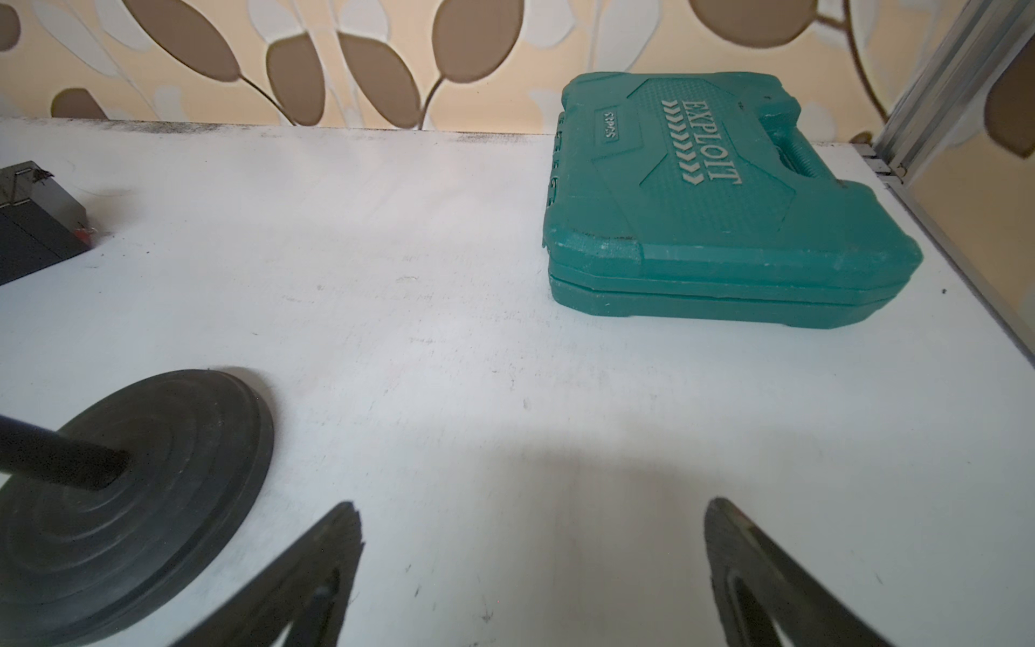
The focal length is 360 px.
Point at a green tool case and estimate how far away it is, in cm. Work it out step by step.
Location: (702, 217)
Edges: (549, 186), (880, 206)
Size in pixels = sqrt((880 - 549)^2 + (206 - 186)^2) = 332 px
True size: about 18.8 cm
Depth = focal length * true size / size in pixels = 360 * 18.8 / 332 = 20.4 cm
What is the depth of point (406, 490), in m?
0.172
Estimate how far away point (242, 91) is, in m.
0.421
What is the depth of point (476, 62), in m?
0.381
